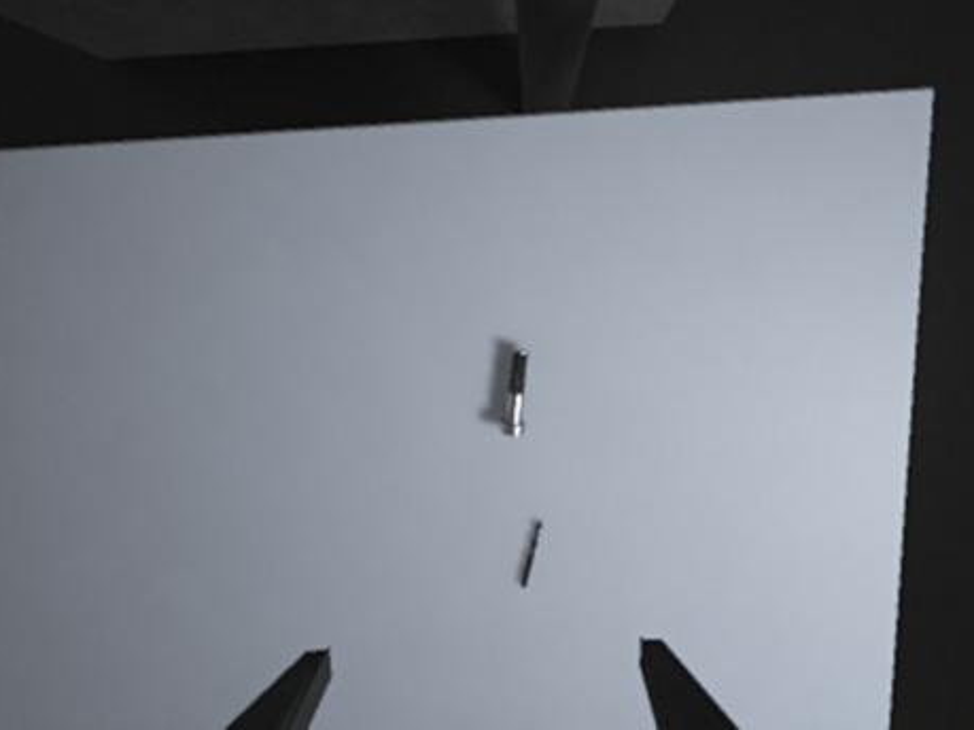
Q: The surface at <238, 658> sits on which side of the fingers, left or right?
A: left
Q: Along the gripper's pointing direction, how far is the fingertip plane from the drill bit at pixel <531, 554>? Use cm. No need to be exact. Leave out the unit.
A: 27
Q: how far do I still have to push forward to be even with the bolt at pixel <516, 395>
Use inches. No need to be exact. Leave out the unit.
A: 10
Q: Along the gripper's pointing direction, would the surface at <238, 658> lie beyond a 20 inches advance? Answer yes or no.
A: no
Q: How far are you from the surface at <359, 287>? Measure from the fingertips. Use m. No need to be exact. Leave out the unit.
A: 0.30
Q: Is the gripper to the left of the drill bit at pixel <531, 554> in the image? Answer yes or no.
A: yes
